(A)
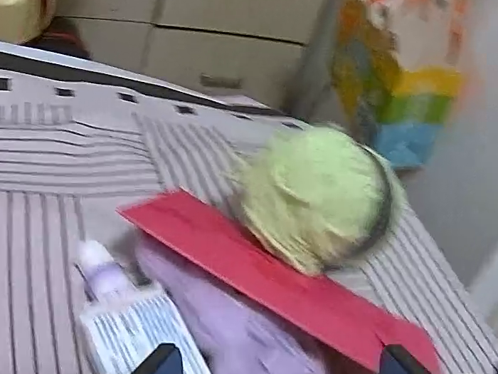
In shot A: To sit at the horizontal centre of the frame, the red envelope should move left.
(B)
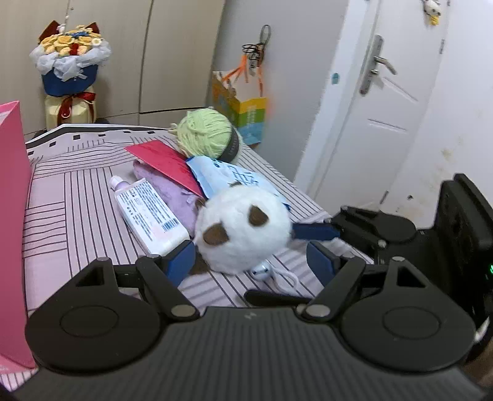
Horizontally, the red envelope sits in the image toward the left.
